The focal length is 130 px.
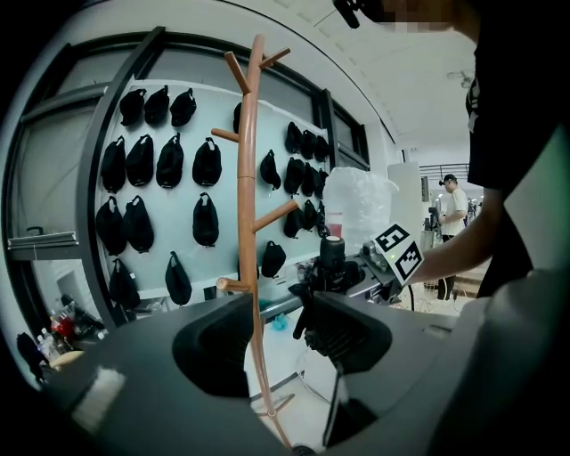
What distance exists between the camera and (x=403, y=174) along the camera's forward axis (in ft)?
4.347

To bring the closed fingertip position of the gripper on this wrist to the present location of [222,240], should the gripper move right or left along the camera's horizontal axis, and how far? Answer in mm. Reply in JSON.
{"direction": "left", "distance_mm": 367}

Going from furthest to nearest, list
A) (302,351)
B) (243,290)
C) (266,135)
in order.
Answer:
(266,135) → (302,351) → (243,290)

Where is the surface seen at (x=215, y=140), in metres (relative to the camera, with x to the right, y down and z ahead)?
(-0.401, -0.504, 0.655)

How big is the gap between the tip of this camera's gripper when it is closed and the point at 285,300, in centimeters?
111.8

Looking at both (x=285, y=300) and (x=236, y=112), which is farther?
(x=285, y=300)

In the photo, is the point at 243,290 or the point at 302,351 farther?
the point at 302,351

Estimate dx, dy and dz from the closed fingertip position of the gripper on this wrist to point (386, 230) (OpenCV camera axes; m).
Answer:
(0.185, -0.046, 0.112)

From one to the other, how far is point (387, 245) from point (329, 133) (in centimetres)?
137.9

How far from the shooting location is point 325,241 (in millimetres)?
213

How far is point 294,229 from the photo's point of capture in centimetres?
95.6

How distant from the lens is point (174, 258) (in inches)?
22.30

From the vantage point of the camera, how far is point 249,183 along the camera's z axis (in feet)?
0.746

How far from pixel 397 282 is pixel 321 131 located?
144.1 centimetres

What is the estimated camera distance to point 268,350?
2.036 ft

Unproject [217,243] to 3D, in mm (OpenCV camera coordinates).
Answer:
(-380, 96, 712)

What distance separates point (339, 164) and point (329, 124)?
17.33 inches

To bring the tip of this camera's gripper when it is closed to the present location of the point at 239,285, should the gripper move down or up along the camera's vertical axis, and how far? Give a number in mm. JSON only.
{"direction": "down", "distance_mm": 41}

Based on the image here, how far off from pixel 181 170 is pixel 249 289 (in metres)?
0.686

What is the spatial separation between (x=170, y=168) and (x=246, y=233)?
1.957ft

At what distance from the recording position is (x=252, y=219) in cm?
23.4

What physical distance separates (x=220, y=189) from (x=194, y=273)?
19.52 inches

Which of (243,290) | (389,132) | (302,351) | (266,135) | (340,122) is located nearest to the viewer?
(243,290)

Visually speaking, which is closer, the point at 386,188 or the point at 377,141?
the point at 386,188

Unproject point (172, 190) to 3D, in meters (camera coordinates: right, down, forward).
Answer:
(-0.573, -0.186, 0.556)

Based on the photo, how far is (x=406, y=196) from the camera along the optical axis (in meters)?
1.320

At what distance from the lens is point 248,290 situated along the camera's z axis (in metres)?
0.233
